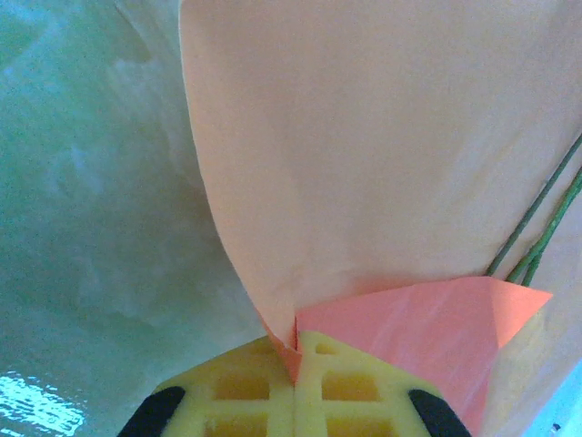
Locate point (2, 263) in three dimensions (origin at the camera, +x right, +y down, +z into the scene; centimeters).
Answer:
(-6.0, 0.9, 7.4)

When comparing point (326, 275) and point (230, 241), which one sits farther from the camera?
point (326, 275)

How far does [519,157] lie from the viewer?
0.713 ft

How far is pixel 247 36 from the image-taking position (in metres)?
0.09

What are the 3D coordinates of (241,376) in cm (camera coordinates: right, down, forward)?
(-1.0, 3.2, 7.1)

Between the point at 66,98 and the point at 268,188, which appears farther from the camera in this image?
the point at 268,188

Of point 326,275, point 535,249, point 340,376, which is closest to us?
point 340,376

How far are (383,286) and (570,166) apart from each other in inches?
8.25

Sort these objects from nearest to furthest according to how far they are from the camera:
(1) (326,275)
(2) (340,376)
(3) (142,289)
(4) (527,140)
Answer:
1. (2) (340,376)
2. (3) (142,289)
3. (1) (326,275)
4. (4) (527,140)

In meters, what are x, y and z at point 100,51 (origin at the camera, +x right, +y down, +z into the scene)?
(-0.040, -0.035, 0.074)

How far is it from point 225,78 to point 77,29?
3.3 cm

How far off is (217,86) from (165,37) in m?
0.02

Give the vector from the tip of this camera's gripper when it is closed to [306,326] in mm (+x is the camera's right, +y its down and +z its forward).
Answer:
(5, 11, 40)

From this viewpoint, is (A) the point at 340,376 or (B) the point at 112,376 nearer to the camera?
(A) the point at 340,376

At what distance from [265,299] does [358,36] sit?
9.1 centimetres

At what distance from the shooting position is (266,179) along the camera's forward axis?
0.354 ft

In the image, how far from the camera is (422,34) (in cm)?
13.3

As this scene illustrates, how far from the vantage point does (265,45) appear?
96 mm

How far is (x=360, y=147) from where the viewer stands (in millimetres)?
128

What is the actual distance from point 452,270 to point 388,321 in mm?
59

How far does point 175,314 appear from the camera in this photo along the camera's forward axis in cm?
10.2

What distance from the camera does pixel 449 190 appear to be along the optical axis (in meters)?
0.18

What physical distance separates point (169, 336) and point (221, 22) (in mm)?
85

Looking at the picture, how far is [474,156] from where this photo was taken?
182 mm

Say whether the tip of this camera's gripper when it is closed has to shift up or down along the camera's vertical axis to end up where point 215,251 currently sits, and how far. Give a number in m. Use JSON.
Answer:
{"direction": "up", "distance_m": 0.020}

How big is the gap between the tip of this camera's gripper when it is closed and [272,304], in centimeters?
2.9

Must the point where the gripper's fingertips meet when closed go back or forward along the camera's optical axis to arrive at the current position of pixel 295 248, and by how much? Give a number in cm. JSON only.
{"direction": "forward", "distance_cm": 2.8}
